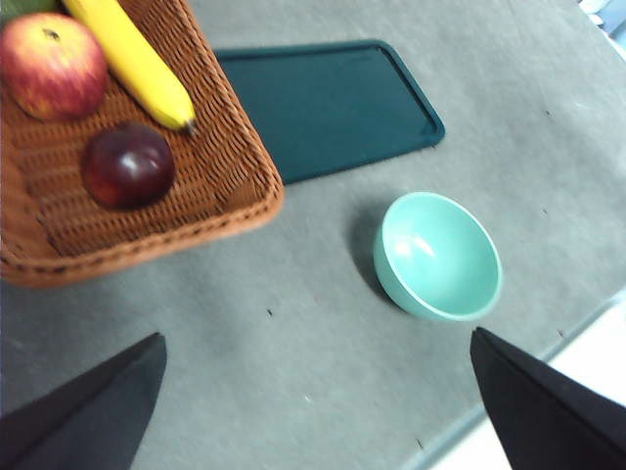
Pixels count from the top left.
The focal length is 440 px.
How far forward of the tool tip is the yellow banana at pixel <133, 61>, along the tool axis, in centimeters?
28.1

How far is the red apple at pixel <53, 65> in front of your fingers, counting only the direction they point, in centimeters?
22.0

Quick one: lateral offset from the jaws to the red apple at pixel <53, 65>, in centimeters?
left: 18.3

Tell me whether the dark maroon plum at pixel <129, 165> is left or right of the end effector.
left

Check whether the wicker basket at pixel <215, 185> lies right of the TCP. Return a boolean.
False

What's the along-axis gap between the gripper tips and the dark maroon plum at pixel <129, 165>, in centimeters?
19.0

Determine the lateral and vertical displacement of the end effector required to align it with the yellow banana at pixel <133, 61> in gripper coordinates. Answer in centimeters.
left: 15.1 and up: 7.7

